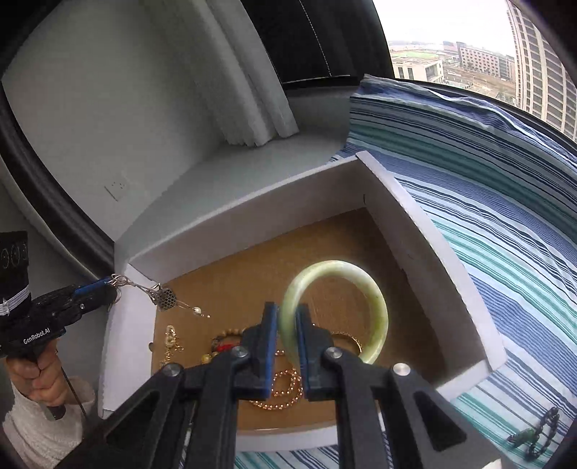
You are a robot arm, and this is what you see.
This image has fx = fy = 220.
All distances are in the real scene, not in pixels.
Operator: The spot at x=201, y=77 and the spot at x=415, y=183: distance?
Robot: 28.9 inches or so.
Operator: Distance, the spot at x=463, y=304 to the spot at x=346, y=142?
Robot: I get 18.1 inches.
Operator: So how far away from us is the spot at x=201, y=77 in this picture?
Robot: The depth is 21.6 inches.
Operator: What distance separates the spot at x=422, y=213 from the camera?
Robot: The spot at x=422, y=213 sits about 7.6 inches away.
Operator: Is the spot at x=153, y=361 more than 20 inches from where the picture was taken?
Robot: no
